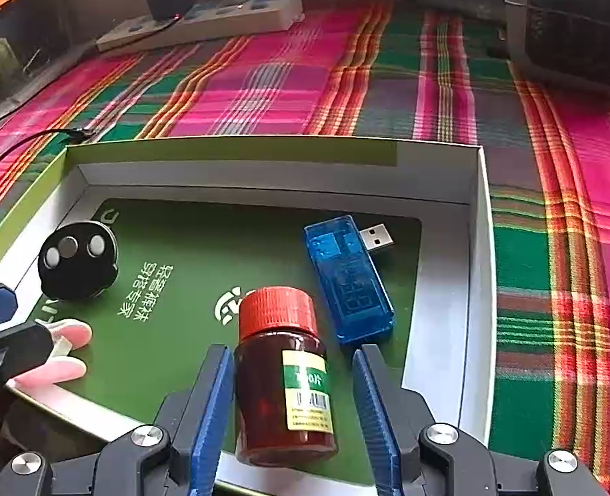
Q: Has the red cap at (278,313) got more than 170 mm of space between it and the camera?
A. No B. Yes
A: A
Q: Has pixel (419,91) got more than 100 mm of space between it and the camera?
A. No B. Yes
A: B
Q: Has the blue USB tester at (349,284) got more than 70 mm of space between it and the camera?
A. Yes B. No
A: A
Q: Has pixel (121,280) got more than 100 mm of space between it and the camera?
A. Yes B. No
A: A
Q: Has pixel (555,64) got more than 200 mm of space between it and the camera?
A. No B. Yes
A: B
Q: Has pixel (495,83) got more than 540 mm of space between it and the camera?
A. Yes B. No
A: B
